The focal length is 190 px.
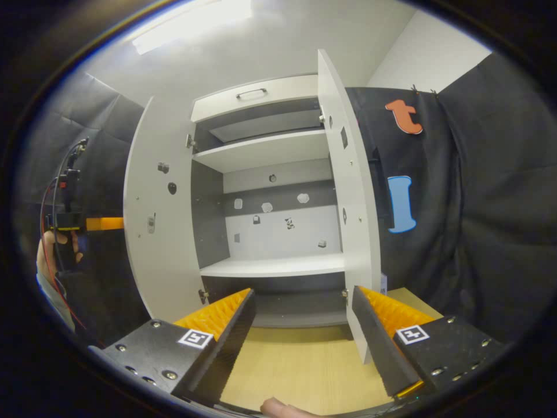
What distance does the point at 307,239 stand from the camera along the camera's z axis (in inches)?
30.24

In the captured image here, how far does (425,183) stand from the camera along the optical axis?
0.688m

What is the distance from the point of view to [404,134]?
28.41 inches

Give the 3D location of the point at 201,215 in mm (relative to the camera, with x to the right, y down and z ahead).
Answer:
(-297, 25, 671)

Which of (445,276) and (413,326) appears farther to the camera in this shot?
(445,276)

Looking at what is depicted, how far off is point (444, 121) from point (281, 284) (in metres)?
1.381

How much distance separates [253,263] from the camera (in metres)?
0.684

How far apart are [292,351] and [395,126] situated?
47.99 inches

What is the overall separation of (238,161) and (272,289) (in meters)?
0.697

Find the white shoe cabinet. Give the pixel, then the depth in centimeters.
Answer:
(277, 267), 59.8 centimeters

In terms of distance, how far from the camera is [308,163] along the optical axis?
0.774 metres

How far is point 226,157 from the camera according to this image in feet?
2.150

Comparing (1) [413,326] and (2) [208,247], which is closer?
(1) [413,326]

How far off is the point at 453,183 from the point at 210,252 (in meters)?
1.201

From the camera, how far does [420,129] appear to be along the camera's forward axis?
2.250 feet

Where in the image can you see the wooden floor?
[300,366]

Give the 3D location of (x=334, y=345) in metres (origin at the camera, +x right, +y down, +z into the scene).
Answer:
(0.169, 0.522, 0.444)

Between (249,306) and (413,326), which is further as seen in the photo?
(249,306)

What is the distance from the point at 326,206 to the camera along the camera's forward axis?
754 millimetres
